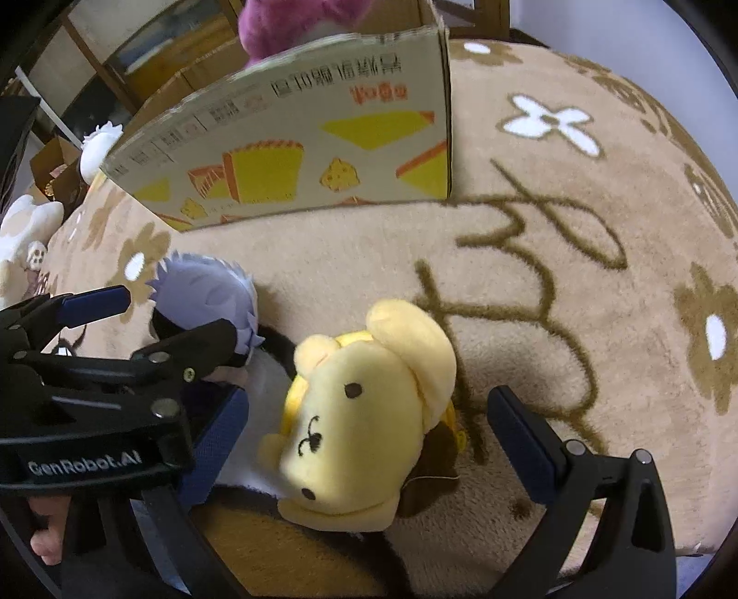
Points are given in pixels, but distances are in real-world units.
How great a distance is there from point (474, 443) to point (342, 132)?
16.4 centimetres

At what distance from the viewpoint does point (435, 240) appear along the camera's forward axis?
0.519ft

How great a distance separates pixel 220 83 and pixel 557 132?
23.7 centimetres

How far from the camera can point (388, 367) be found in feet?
0.33

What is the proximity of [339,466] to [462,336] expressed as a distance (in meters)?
0.09

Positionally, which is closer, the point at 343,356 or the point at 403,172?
the point at 343,356

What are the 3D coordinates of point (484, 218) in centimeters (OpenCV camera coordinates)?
(6.9, -5.2, 15.4)

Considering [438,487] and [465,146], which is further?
[465,146]

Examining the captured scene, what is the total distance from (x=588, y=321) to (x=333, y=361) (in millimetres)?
134

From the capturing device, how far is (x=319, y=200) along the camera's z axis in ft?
0.58

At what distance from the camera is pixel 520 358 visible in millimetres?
126

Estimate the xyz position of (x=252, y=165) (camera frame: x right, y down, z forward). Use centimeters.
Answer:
(-6.8, -8.3, 14.3)

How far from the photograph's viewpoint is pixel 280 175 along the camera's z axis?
15.3cm

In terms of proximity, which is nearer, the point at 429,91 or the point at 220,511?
the point at 429,91

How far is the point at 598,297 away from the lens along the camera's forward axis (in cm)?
12.2

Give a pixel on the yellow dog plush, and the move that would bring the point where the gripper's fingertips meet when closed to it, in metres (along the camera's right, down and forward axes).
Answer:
(364, 414), offset (-0.002, 0.001, -0.036)

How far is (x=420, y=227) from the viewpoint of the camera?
0.536 feet

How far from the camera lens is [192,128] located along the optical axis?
108mm
